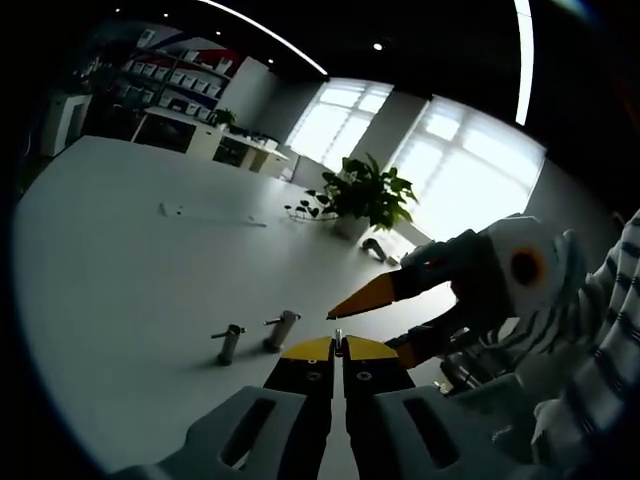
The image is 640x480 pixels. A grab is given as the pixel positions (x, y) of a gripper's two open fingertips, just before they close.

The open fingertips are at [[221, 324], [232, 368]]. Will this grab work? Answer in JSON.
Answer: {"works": true}

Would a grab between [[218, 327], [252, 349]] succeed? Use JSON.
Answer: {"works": true}

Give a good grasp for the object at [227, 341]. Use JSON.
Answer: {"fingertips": [[222, 324], [232, 367]]}

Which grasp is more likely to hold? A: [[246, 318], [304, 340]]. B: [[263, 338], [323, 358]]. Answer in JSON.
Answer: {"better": "A", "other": "finger_hits_object"}

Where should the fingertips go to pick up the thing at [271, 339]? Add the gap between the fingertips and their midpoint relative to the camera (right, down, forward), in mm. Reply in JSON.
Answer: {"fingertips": [[260, 318], [296, 342]], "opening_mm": 54, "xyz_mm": [-69, 108, 241]}

